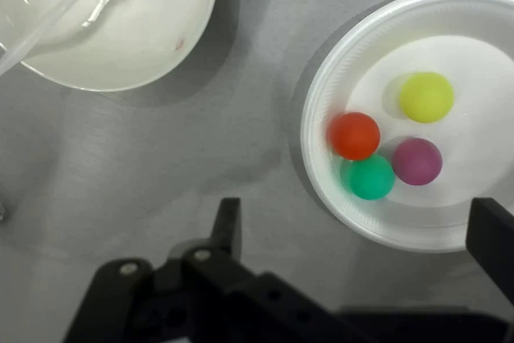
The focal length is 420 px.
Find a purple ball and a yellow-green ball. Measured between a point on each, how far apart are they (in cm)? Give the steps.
Purple ball: at (416, 157), depth ~ 33.6 cm
Yellow-green ball: at (426, 92), depth ~ 32.4 cm
Gap across the image ~ 5.0 cm
Depth gap = 33.6 - 32.4 = 1.2 cm
Total distance = sqrt(gap across the image**2 + depth gap**2) = sqrt(5.0**2 + 1.2**2) = 5.1 cm
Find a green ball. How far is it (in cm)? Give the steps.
Pixel: (368, 174)
Opposite edges: (345, 184), (393, 172)
Apparent size = sqrt((393 - 345)**2 + (184 - 172)**2) = 49 px
True size ~ 4.2 cm
Depth = focal length * true size / apparent size = 420 * 4.2 / 49 = 36.0 cm
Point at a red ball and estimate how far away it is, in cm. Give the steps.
Pixel: (352, 128)
Opposite edges: (327, 136), (380, 136)
Apparent size = 380 - 327 = 53 px
True size ~ 4.2 cm
Depth = focal length * true size / apparent size = 420 * 4.2 / 53 = 33.3 cm
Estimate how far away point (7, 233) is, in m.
0.460
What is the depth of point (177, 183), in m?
0.411
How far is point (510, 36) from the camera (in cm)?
31.2
